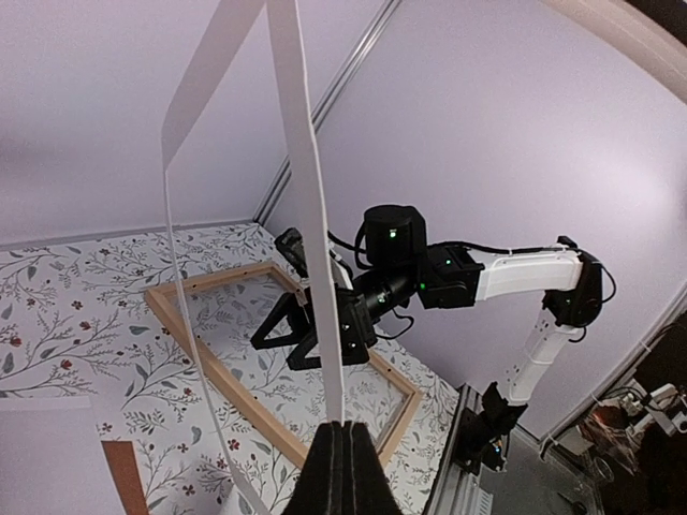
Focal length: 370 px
**Compared to the spot at 220,479, how much farther from the lens is the spot at 500,140 in millimetres?**
Depth difference is 419 mm.

**Roughly how far is the spot at 100,270 from the spot at 500,140 in the actual scene in millimetres?**
Estimated: 859 mm.

**Estimate the distance from the camera to the spot at 156,451. Give it in millimetres.**
That's 334 mm.

**How far is the spot at 608,30 from me, looking through this camera in millimetres?**
Around 1184 mm.

